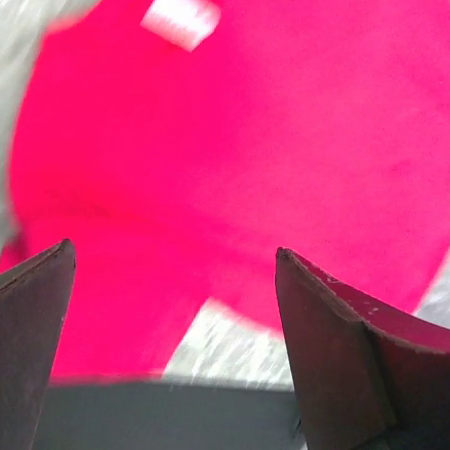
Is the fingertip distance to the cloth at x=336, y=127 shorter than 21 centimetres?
No.
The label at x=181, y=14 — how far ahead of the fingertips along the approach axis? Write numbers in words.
Twenty-one centimetres.
